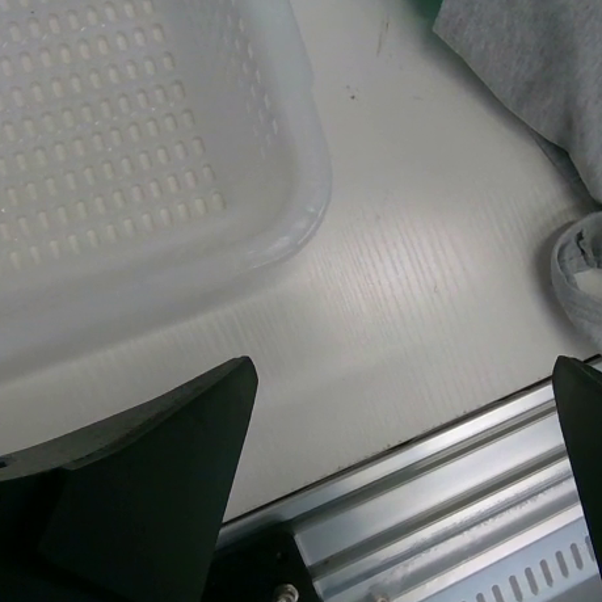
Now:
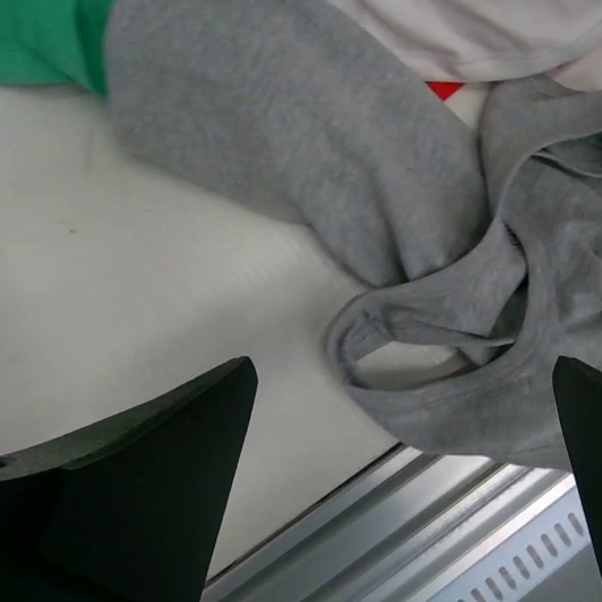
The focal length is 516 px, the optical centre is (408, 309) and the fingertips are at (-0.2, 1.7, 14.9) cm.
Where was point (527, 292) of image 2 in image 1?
out of view
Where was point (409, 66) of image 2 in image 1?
out of view
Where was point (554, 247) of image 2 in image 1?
out of view
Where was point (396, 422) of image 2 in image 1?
[598, 334]
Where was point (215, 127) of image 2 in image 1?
[525, 31]
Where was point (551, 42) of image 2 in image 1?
out of view
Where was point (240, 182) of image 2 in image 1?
[518, 88]
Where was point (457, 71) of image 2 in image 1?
out of view
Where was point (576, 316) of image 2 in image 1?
out of view
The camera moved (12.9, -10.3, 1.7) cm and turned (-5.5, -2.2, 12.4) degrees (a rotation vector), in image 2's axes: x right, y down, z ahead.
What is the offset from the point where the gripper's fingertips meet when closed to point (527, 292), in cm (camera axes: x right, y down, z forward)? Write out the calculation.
Same point in image 1: out of view, so can't triangulate
Estimated depth ≈ 27.5 cm
Right of the camera = (x − centre x) × depth ÷ focal length = (527 − 408) × 27.5 ÷ 516 = 6.3 cm
Down from the camera = (y − centre y) × depth ÷ focal length = (292 − 309) × 27.5 ÷ 516 = -0.9 cm
From the fingertips = (right, down, depth) − fingertips = (6.3, -0.9, 27.5) − (-0.2, 1.7, 14.9) = (6.5, -2.6, 12.6) cm
If I closed now, would that point be between the fingertips? no
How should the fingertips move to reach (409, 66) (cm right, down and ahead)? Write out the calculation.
Same point in image 1: out of view, so can't triangulate
Estimated depth ≈ 28.8 cm
Right of the camera = (x − centre x) × depth ÷ focal length = (409 − 408) × 28.8 ÷ 516 = 0.1 cm
Down from the camera = (y − centre y) × depth ÷ focal length = (66 − 309) × 28.8 ÷ 516 = -13.6 cm
From the fingertips = (right, down, depth) − fingertips = (0.1, -13.6, 28.8) − (-0.2, 1.7, 14.9) = (0.3, -15.3, 13.9) cm
If I closed now, would that point be between the fingertips? no
